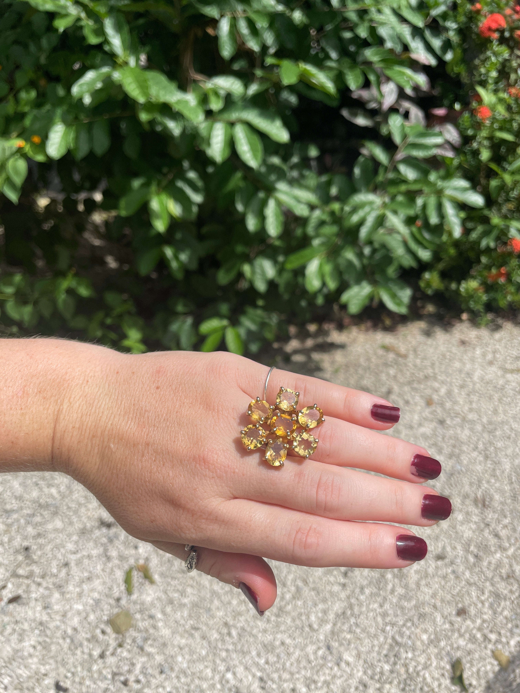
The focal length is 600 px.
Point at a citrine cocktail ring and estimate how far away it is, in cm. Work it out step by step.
Pixel: (281, 426)
Edge pixels: (240, 431), (324, 421)
Span in pixels = sqrt((324 - 240)^2 + (431 - 421)^2) = 85 px
Physical span ≈ 3.4 cm
Distance = focal length * physical span / span in pixels = 600 * 3.4 / 85 = 24.0 cm
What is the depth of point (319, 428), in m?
0.257
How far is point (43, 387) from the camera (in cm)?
25.2
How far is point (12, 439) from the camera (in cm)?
24.6
